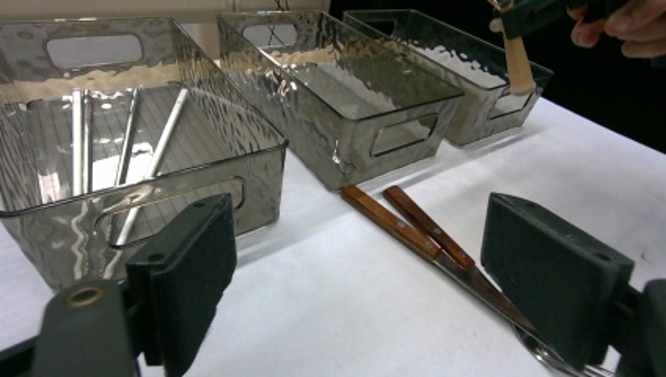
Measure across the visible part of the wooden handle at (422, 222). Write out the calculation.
True size ≈ 9.7 cm
Edges: (387, 188), (469, 268)
Size in the image = √((469 - 387)² + (268 - 188)²) = 115 px
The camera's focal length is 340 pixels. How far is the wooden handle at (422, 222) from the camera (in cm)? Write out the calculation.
Depth = focal length · true size / size in the image = 340 · 9.7 / 115 = 28.7 cm
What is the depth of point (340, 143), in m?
0.276
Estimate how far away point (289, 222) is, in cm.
27.6
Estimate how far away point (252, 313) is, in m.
0.213
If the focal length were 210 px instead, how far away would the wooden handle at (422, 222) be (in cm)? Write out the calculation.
Depth = focal length · true size / size in the image = 210 · 9.7 / 115 = 17.7 cm
